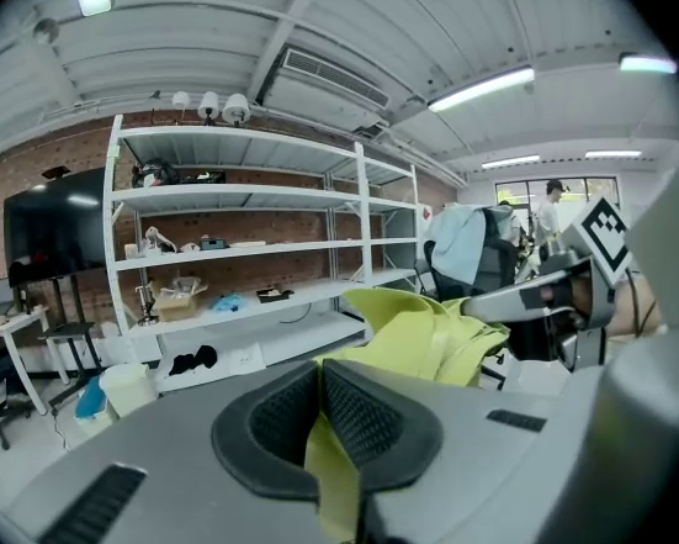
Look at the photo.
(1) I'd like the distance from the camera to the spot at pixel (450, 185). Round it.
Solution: Roughly 456 cm from the viewpoint.
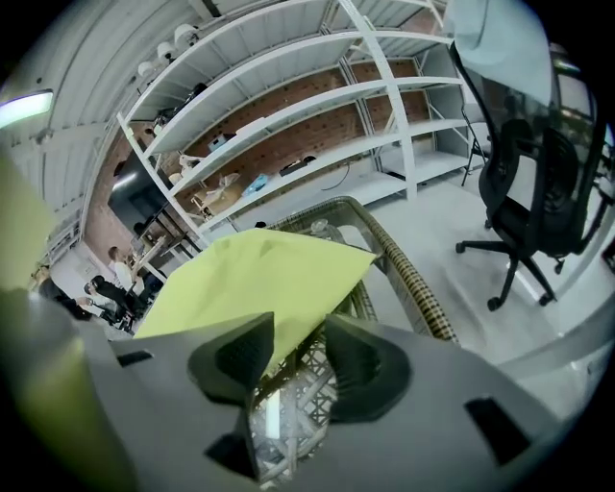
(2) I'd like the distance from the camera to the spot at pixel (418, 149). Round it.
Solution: Roughly 132 cm from the viewpoint.
